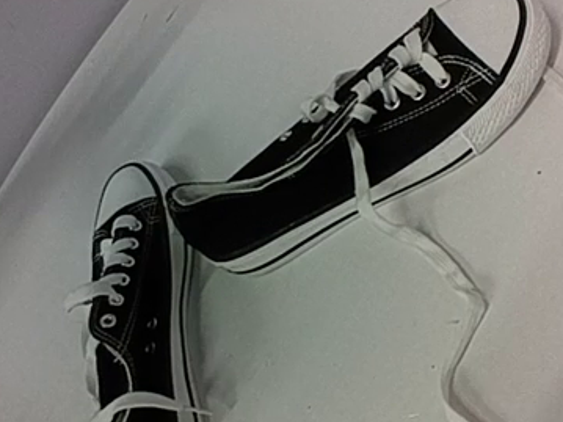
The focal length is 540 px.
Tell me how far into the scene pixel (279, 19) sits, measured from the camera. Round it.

46 centimetres.

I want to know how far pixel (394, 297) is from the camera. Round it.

28 centimetres.

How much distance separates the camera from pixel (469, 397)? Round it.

23 centimetres.

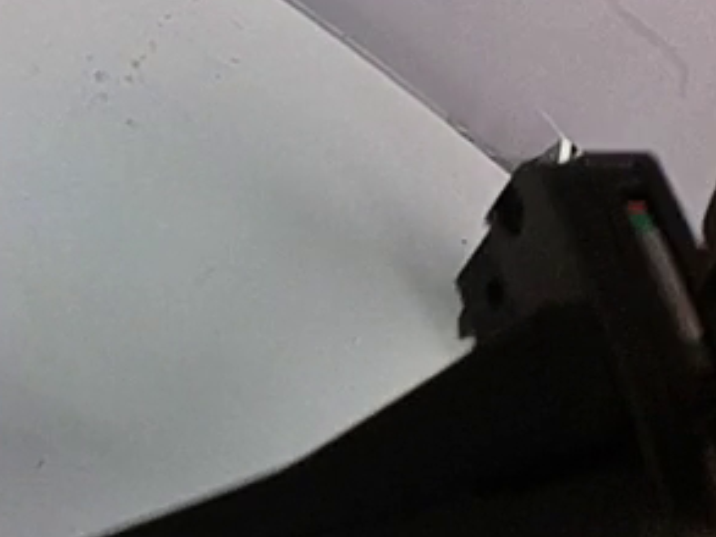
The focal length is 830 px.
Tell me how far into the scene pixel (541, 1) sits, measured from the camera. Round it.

55 centimetres.

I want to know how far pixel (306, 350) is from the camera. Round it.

43 centimetres.

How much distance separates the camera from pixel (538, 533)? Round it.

11 centimetres.

